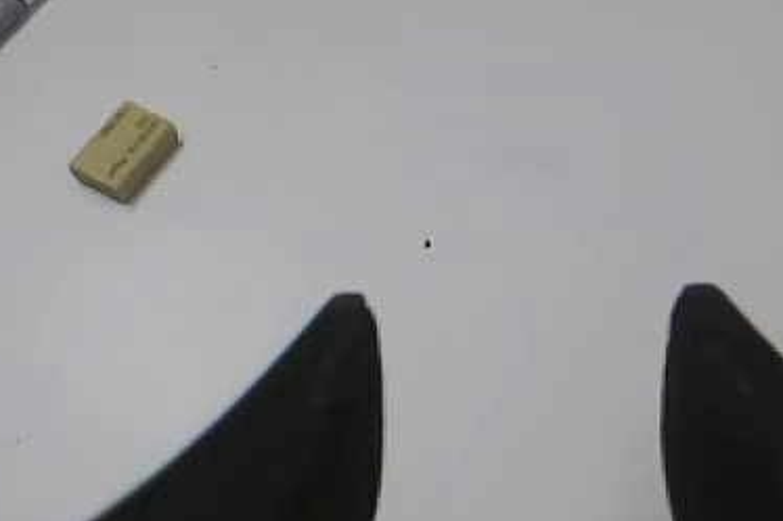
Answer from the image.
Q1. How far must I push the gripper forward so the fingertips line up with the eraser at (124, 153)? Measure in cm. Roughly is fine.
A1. 22 cm

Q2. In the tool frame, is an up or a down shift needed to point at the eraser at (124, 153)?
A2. down

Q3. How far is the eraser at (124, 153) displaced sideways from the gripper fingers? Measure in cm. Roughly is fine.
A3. 13 cm to the left

